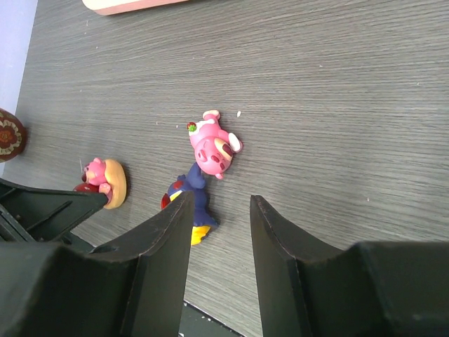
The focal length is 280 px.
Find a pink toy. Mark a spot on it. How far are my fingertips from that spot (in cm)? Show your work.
Where the fingertips would meet: at (220, 201), depth: about 14.9 cm
Pink toy: at (215, 145), depth: about 23.6 cm
Ahead = object depth - fingertip depth = 23.6 - 14.9 = 8.7 cm
Right of the fingertips: about -0.6 cm
Down from the fingertips: about -3.7 cm
Total distance = sqrt(ahead^2 + right^2 + down^2) = sqrt(8.7^2 + (-0.6)^2 + (-3.7)^2) = 9.5 cm
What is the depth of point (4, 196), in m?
0.254
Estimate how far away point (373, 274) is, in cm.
3.4
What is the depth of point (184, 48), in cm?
31.4
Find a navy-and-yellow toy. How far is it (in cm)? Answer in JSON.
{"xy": [205, 224], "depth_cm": 23.7}
